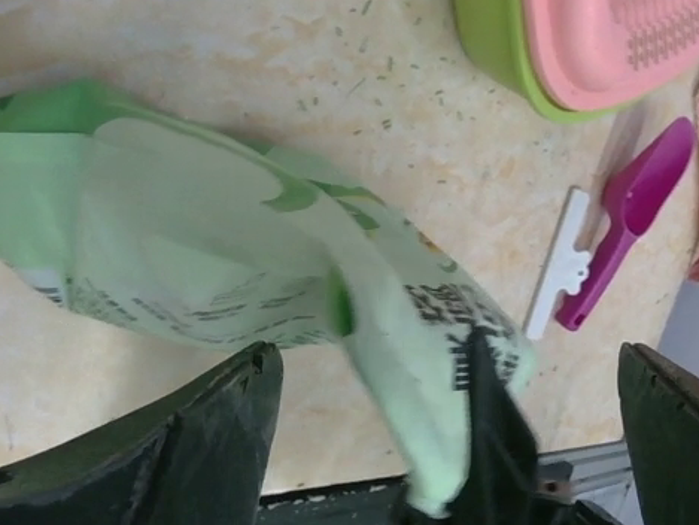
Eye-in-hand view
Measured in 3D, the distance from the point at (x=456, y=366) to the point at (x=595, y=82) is 227 mm.
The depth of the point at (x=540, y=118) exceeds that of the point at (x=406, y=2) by 113 mm.
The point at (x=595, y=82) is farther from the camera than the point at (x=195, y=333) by 125 mm.
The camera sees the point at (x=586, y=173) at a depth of 584 mm.
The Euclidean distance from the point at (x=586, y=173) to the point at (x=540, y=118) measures 98 mm.
